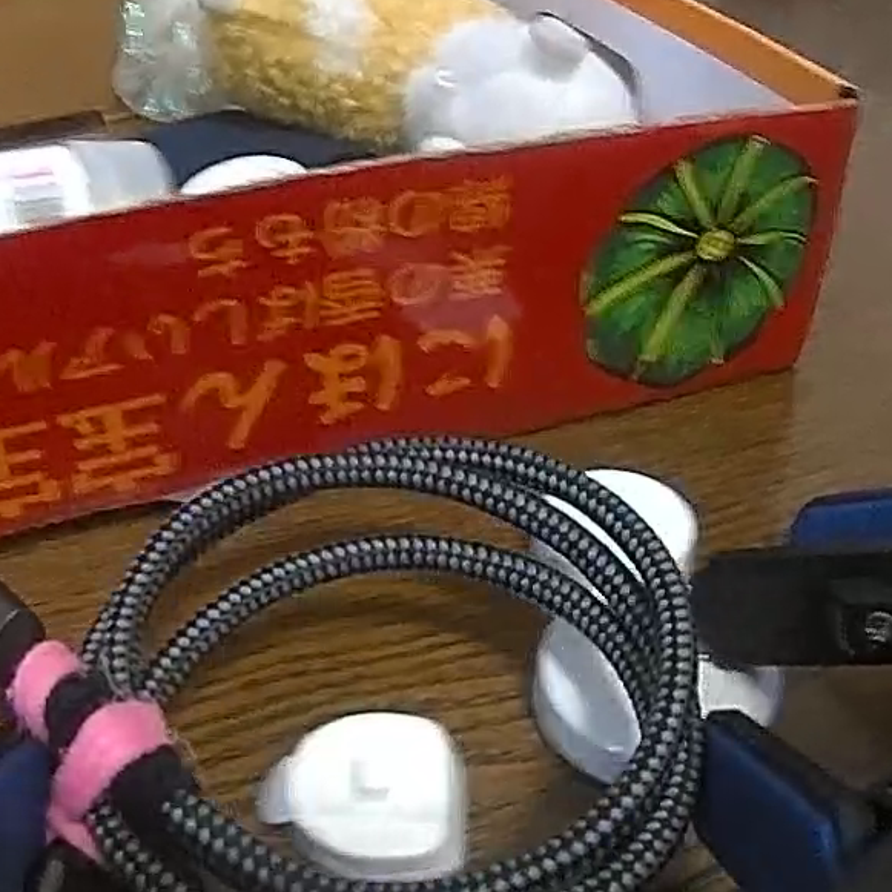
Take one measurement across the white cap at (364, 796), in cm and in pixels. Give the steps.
Actual size ≈ 3.1 cm
Edges: (260, 796), (465, 796)
Apparent size = 465 - 260 = 205 px
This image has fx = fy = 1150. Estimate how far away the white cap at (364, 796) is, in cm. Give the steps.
Distance from the camera = focal length × actual size / apparent size = 1150 × 3.1 / 205 = 17.4 cm
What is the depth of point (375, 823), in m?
0.159
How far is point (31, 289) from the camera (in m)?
0.179
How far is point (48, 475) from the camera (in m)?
0.203
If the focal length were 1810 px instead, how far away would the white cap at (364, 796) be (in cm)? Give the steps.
Distance from the camera = focal length × actual size / apparent size = 1810 × 3.1 / 205 = 27.4 cm
